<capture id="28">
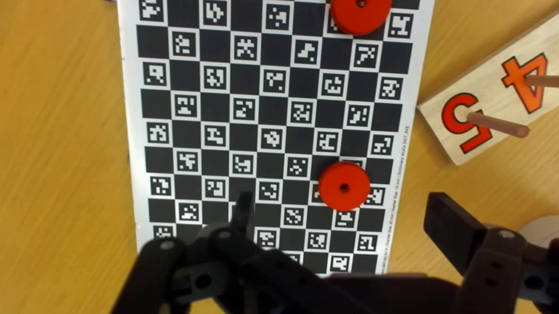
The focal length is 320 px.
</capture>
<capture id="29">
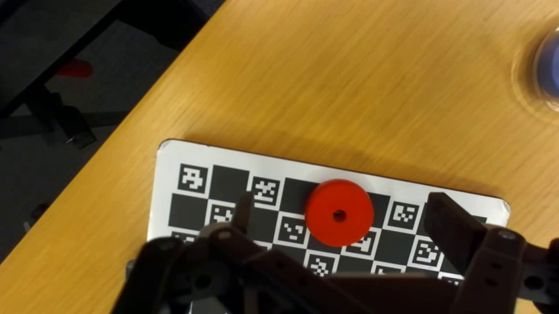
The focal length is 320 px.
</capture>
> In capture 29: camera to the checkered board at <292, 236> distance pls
That's 183 mm.
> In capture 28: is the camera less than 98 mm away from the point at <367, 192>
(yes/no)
no
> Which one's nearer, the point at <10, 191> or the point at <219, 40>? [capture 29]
The point at <219, 40>.
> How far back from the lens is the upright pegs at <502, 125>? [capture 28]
Somewhere near 181 mm.
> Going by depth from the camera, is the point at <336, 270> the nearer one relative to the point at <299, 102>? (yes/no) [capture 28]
no
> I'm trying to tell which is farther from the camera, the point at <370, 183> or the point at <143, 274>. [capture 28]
I'd go with the point at <370, 183>.
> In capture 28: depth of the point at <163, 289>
Somewhere near 87 mm.
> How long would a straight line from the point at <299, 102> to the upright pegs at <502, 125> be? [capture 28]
121 mm or so.
